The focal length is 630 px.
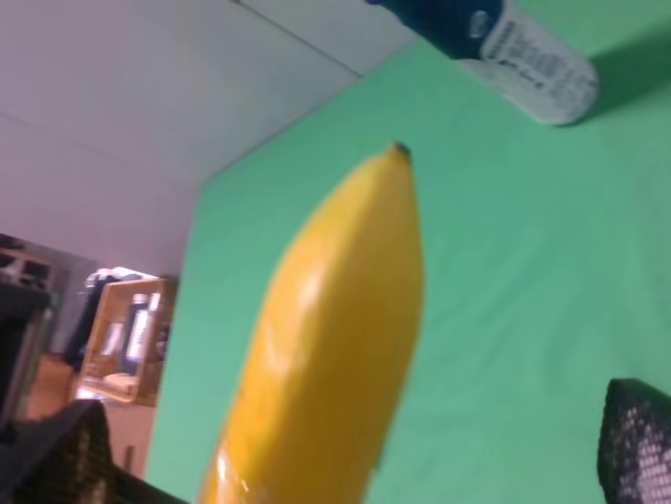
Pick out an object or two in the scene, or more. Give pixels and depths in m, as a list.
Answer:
- blue-capped white bottle [503,42]: 0.381 m

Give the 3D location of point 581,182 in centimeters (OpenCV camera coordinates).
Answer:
(16.3, -4.9, 42.0)

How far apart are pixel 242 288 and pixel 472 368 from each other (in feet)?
1.214

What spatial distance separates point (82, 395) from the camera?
126.4 centimetres

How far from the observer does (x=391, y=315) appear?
0.348 feet

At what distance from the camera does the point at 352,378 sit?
10.4 cm

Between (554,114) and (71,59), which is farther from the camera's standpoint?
(71,59)

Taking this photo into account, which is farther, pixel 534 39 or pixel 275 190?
pixel 275 190

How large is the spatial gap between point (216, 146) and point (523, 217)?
48.0cm

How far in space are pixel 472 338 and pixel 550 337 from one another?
0.207 feet

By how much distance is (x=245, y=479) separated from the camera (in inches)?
4.16

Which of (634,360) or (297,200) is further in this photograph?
(297,200)

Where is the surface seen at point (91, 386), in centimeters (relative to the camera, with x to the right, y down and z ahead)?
(-47.4, 25.6, 125.0)

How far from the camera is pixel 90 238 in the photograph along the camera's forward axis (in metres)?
1.065

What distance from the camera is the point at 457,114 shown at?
539 mm

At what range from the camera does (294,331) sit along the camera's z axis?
10.4 cm

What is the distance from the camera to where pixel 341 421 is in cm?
10.4
